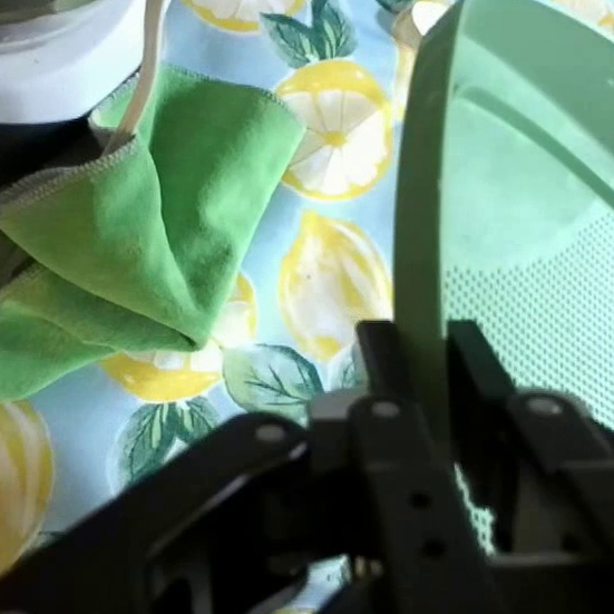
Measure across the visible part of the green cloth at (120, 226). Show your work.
Actual span ≈ 14.9 cm
Edge pixels: (49, 383), (191, 72)
Span in pixels = √((191 − 49)² + (383 − 72)²) = 342 px
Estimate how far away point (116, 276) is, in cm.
30.4
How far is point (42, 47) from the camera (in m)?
0.283
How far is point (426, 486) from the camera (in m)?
0.100
